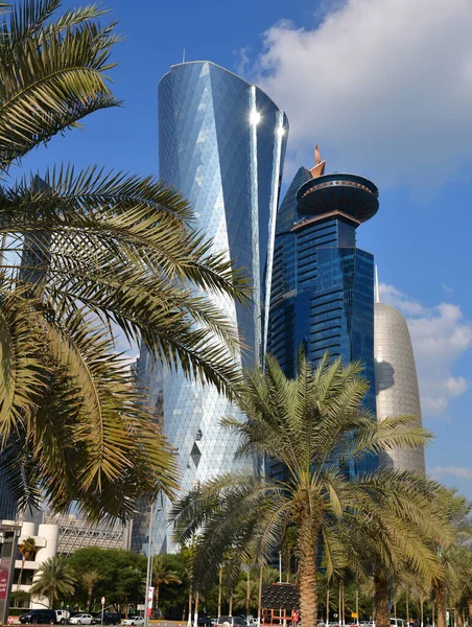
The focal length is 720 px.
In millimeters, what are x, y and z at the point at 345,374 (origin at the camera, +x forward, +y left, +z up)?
(17594, -2683, -1502)

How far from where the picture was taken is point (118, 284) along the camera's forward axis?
26.5 ft

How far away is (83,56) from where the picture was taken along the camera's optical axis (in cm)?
743

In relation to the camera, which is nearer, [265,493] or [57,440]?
[57,440]

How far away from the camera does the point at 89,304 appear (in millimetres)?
8320

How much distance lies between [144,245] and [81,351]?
1.36m

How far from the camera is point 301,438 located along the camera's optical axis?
1725 centimetres

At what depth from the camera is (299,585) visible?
1750 cm

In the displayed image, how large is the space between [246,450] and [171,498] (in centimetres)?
1045

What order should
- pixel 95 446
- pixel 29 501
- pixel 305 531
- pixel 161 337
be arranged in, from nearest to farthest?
pixel 95 446
pixel 161 337
pixel 29 501
pixel 305 531

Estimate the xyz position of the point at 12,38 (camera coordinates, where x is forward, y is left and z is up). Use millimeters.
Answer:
(7625, 2387, 2932)

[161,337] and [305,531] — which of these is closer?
[161,337]

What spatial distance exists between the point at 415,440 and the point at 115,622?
165ft

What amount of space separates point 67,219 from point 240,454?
39.5ft

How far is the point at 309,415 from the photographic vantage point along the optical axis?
55.6 ft

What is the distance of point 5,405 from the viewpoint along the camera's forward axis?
239 inches

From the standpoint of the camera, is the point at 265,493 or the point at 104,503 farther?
the point at 265,493

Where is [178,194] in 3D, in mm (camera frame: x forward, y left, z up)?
(9180, 744, 1521)

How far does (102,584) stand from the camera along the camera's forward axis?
220 feet

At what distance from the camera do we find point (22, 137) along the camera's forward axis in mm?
8078

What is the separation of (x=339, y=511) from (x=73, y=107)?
9.61 m

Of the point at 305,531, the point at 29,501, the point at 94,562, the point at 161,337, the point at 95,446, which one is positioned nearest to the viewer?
the point at 95,446

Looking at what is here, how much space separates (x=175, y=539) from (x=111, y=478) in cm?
1179
